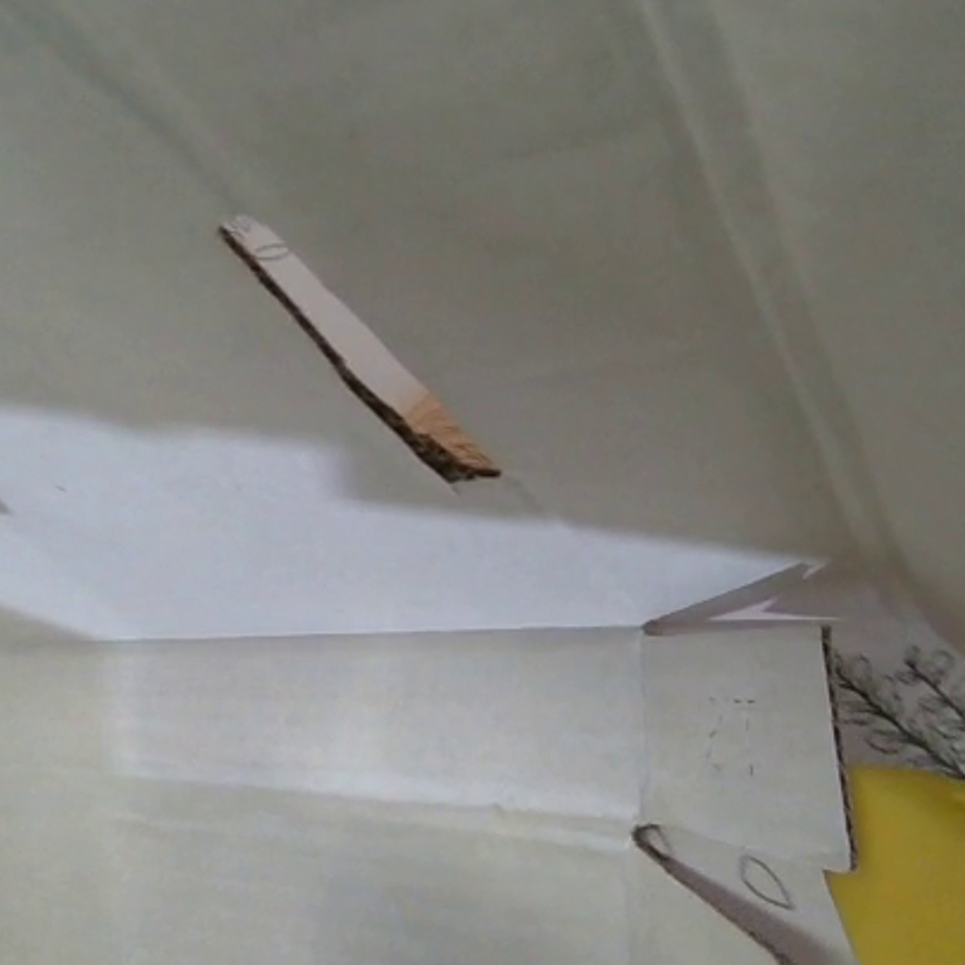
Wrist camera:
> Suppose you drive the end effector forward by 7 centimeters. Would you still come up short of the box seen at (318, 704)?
no
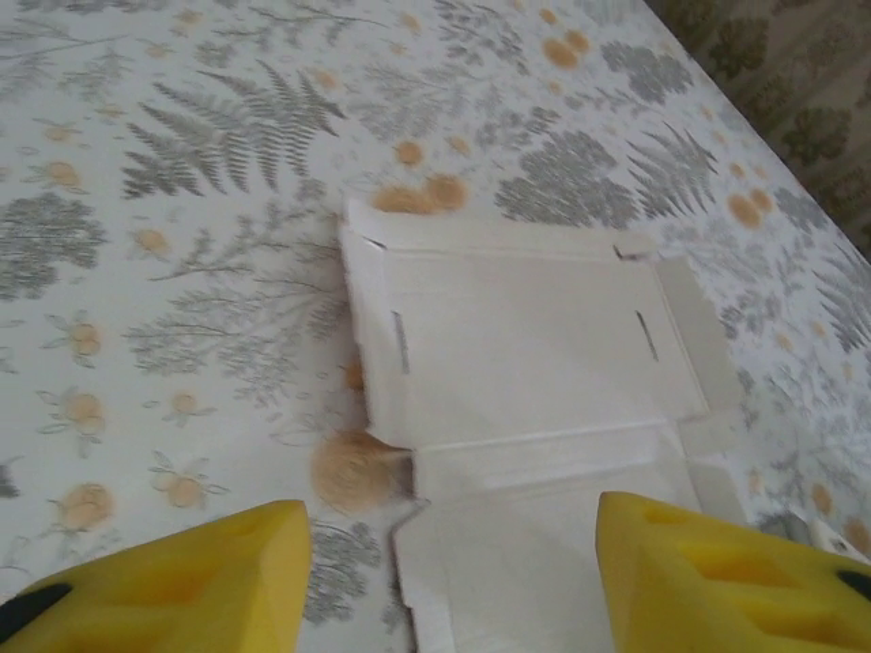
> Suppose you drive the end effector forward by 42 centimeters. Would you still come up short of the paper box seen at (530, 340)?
no
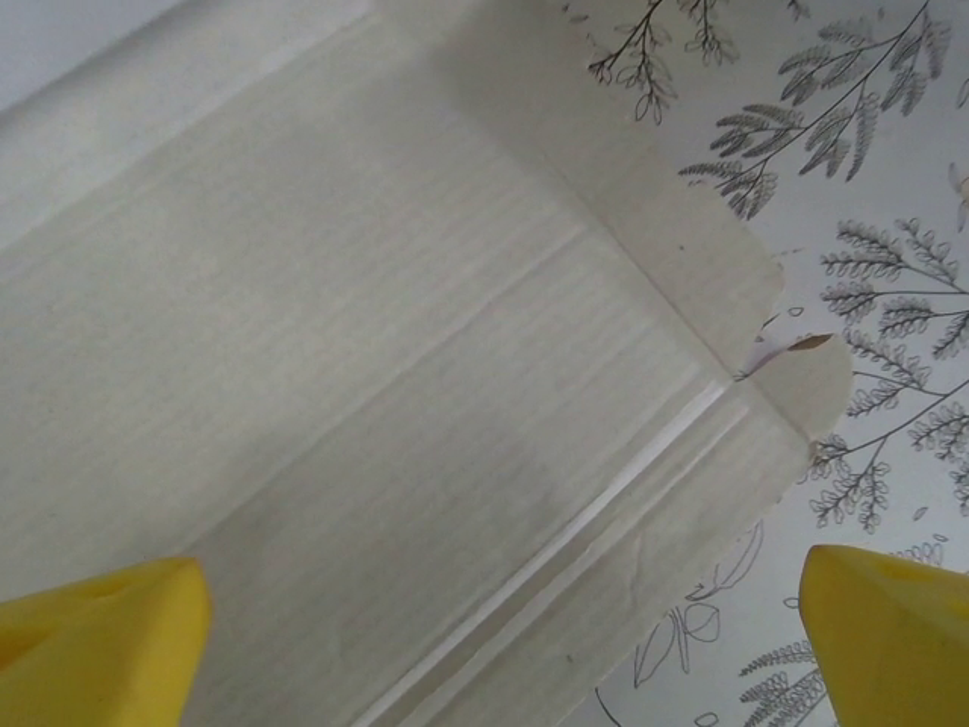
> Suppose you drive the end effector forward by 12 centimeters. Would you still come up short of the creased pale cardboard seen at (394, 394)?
no
